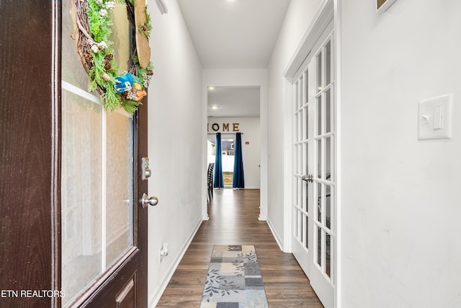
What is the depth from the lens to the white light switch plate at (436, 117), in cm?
66.7
